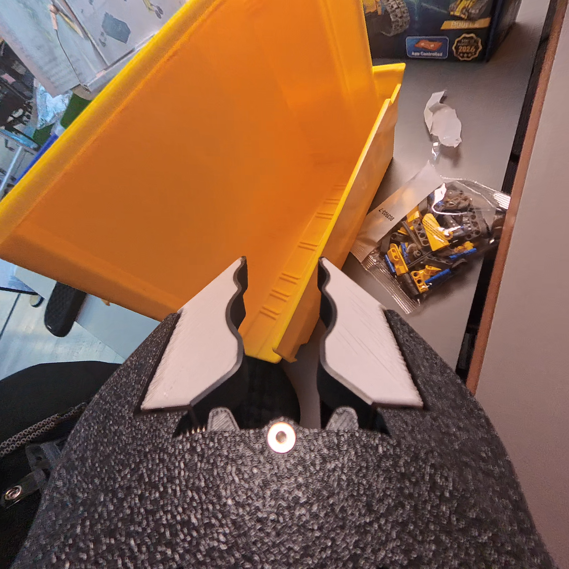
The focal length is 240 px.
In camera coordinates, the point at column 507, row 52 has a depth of 27.3 centimetres.
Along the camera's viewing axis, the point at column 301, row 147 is 31.3 centimetres out.
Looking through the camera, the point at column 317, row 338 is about 29.2 centimetres away.
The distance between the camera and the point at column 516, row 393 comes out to 15.9 centimetres.
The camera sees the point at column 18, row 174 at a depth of 302.0 centimetres.
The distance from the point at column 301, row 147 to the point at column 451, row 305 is 25.9 centimetres.
